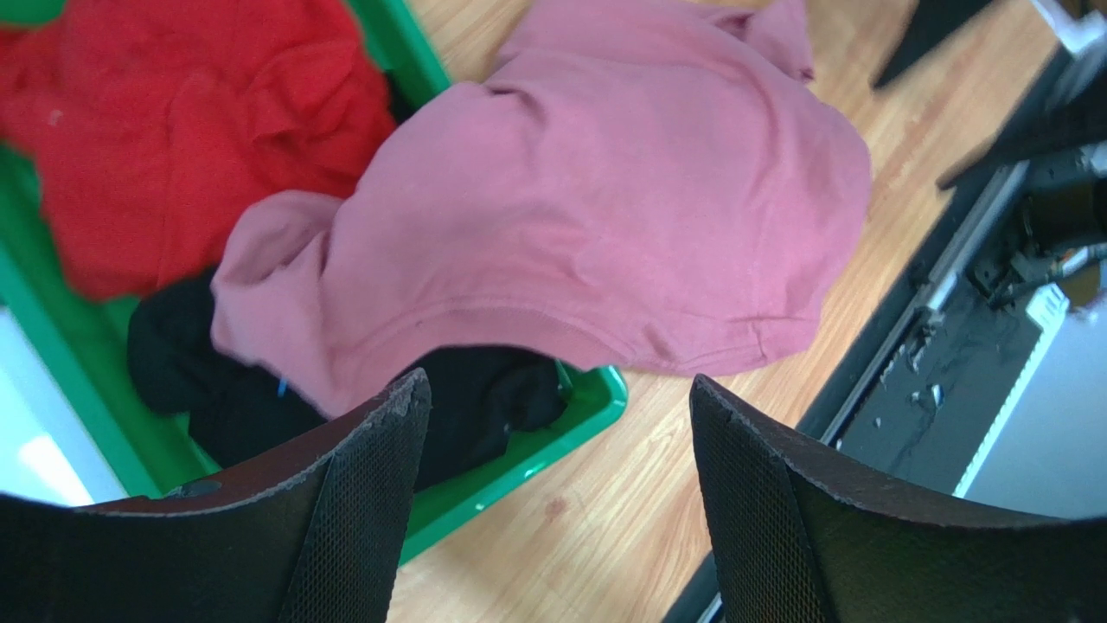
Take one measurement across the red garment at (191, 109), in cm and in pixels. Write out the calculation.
Real size: about 18.4 cm
Edges: (41, 180), (359, 30)
Size in pixels = sqrt((359 - 41)^2 + (180 - 30)^2) = 352 px
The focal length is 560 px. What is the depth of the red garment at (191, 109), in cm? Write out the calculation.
Depth = focal length * real size / size in pixels = 560 * 18.4 / 352 = 29.3 cm
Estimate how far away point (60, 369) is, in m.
0.261
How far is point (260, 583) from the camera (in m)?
0.067
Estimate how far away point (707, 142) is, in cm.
38.7
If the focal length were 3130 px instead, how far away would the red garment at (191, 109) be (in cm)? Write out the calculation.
Depth = focal length * real size / size in pixels = 3130 * 18.4 / 352 = 163.6 cm
